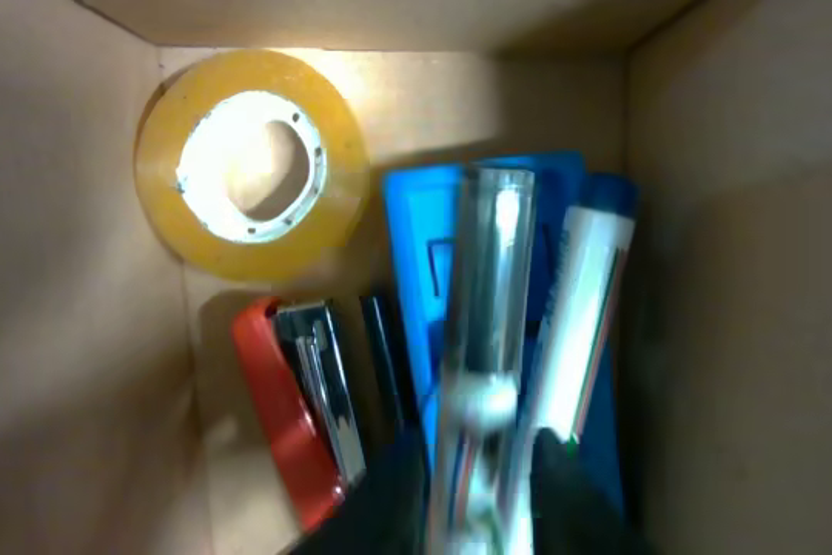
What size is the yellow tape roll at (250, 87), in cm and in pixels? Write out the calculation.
Actual span ≈ 5.3 cm
Edge pixels: (189, 72), (313, 261)
Apparent span = sqrt((313 - 189)^2 + (261 - 72)^2) = 226 px
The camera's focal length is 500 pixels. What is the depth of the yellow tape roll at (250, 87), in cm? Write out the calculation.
Depth = focal length * actual span / apparent span = 500 * 5.3 / 226 = 11.7 cm
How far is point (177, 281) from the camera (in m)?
0.137
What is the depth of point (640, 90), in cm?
13.5
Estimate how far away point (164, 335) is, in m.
0.131
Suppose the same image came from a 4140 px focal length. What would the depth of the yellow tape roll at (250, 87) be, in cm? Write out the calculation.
Depth = focal length * actual span / apparent span = 4140 * 5.3 / 226 = 97.1 cm
